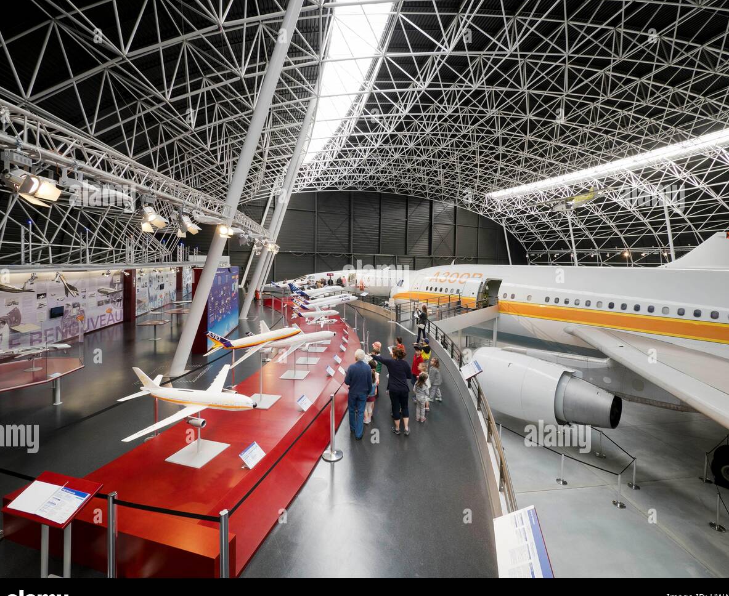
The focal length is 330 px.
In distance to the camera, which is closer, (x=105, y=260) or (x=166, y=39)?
(x=166, y=39)

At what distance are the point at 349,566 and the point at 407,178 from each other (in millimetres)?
41552

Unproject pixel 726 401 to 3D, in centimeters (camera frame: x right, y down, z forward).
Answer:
(664, 190, 585)

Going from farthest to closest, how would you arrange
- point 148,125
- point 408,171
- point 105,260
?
point 408,171 → point 105,260 → point 148,125

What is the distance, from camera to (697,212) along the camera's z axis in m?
31.1

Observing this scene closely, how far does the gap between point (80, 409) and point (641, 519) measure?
43.8ft

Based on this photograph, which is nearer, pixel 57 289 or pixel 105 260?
pixel 57 289

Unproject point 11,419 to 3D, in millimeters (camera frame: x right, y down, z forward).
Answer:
(-7880, 2743, 7710)

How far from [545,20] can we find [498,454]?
67.0 ft

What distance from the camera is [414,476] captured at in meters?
5.27

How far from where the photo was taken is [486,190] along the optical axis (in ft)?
135

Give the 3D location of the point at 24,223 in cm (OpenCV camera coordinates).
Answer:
(-1573, -343, 1622)

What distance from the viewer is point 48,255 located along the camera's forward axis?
1908 centimetres

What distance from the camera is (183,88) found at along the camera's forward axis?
55.2 ft

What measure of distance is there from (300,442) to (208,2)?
13519 mm

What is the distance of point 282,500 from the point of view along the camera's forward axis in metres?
4.61

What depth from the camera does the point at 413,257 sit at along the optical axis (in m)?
47.3

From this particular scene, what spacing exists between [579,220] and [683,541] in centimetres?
4225

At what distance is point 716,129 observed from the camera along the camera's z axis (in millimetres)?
23067

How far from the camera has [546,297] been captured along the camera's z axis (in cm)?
1329

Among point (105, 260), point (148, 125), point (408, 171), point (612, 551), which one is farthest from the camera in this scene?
point (408, 171)

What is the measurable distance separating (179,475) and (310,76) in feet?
71.7

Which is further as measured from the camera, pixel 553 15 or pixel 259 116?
pixel 553 15
